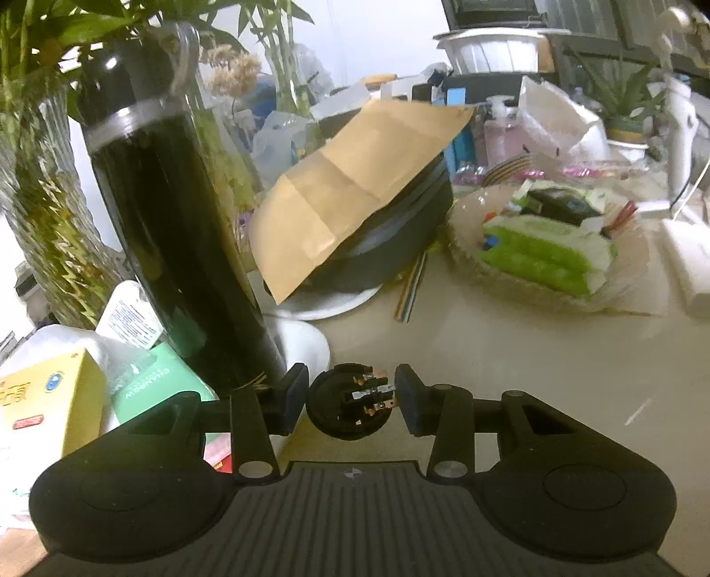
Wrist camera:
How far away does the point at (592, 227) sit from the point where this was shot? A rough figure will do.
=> Approximately 10 inches.
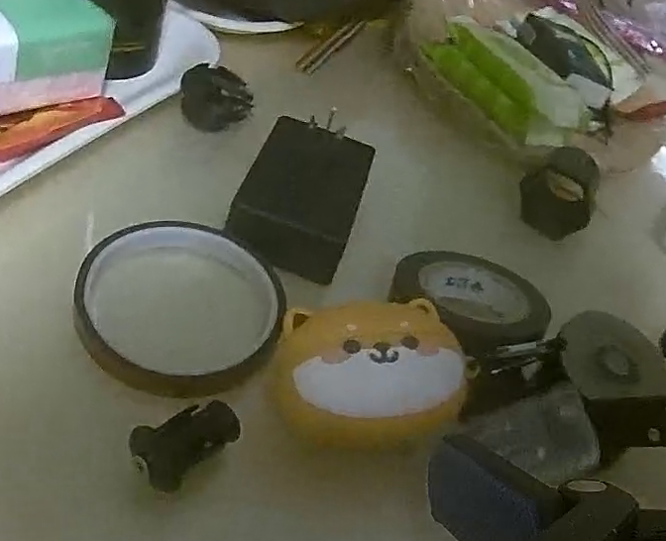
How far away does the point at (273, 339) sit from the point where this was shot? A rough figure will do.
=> Approximately 12 inches.
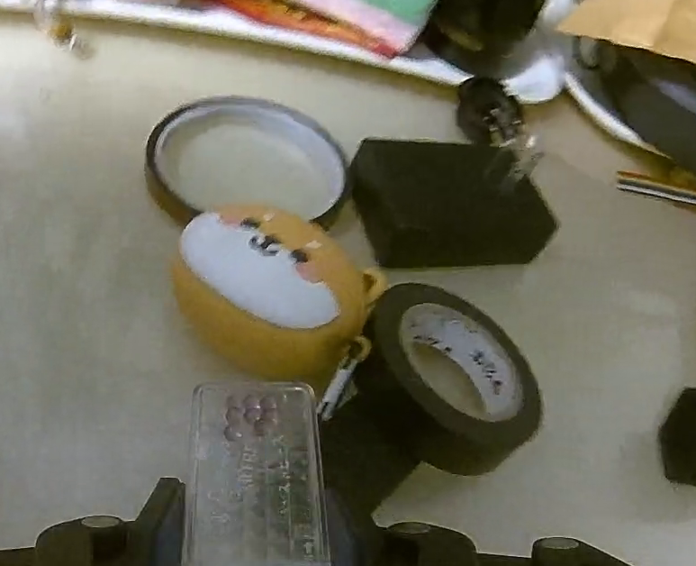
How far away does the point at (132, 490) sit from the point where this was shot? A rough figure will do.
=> Approximately 8 inches.
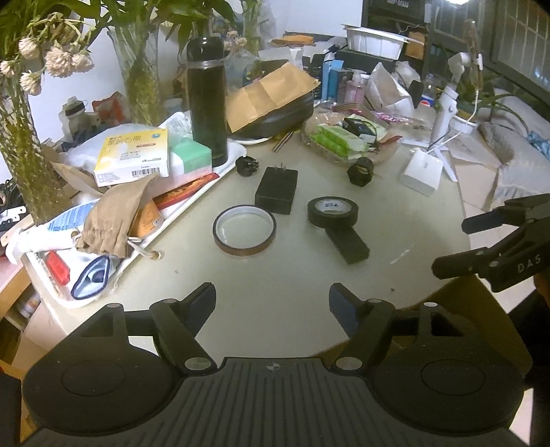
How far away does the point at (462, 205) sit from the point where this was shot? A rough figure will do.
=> Approximately 17 inches.
